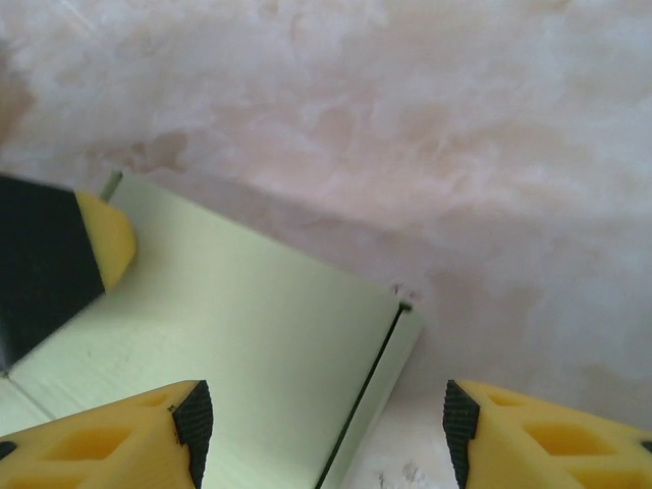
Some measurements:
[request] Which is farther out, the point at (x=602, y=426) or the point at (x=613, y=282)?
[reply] the point at (x=613, y=282)
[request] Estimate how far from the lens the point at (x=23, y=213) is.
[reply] 11.9 centimetres
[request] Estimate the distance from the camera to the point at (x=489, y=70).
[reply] 18.7 centimetres
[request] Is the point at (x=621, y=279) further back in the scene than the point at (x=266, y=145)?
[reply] no
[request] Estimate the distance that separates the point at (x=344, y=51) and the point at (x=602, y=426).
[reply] 20.4 centimetres
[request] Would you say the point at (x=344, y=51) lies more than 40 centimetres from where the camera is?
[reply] no
